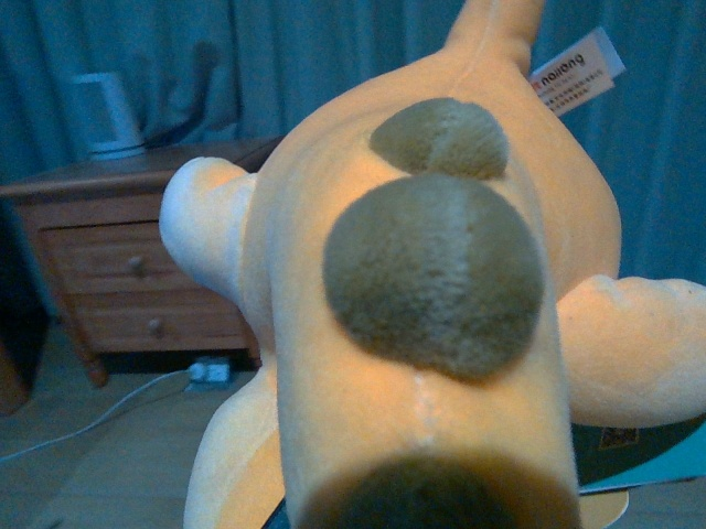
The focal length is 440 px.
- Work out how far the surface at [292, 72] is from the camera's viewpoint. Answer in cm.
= 95.6
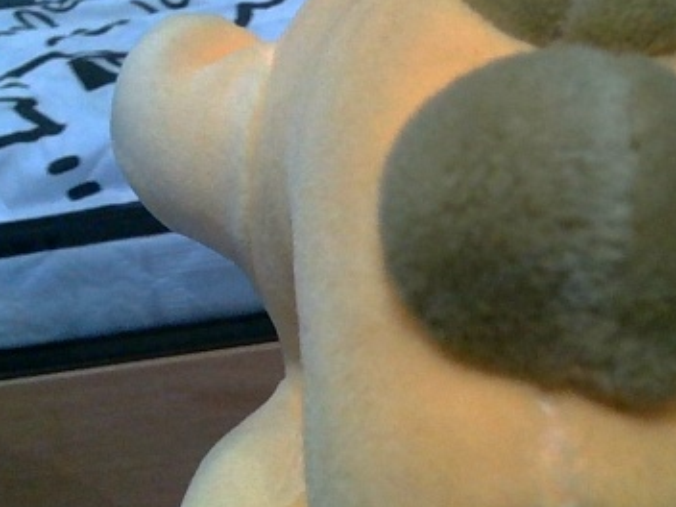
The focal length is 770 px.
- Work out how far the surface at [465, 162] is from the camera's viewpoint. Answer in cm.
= 5.6
